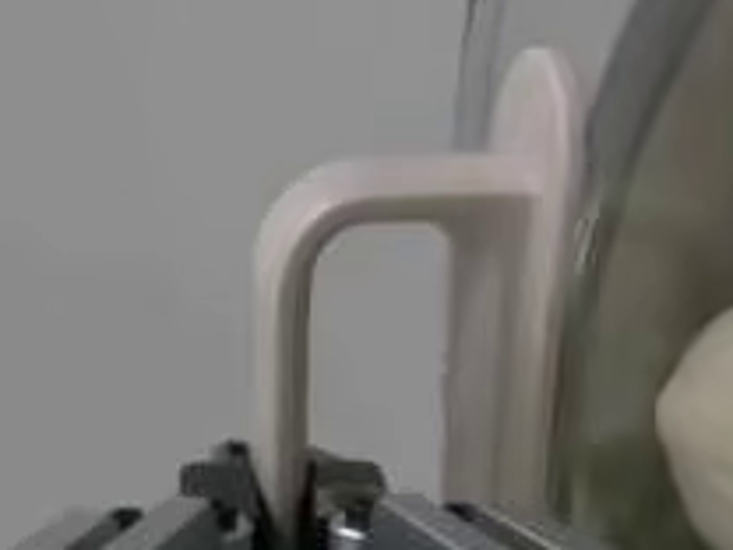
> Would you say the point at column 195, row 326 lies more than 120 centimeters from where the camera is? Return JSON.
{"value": false}
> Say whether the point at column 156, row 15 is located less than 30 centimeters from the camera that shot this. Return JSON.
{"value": false}
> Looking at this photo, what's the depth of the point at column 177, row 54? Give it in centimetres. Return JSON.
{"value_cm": 53.0}
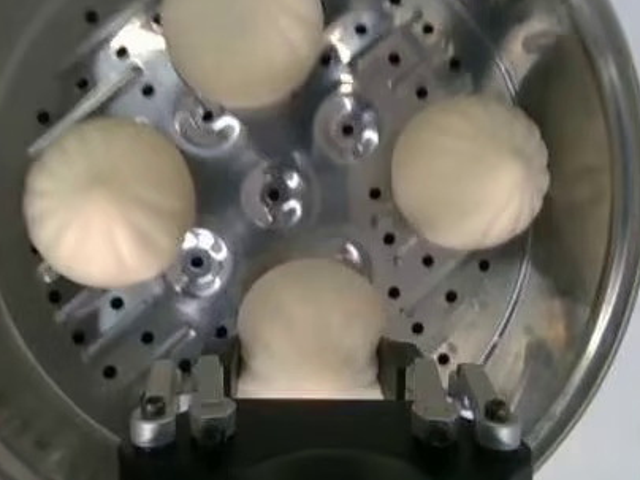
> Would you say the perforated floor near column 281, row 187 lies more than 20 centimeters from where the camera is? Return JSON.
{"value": true}
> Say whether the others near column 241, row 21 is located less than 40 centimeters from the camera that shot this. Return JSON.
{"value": true}
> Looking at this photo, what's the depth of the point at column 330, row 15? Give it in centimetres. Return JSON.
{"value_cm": 26.8}
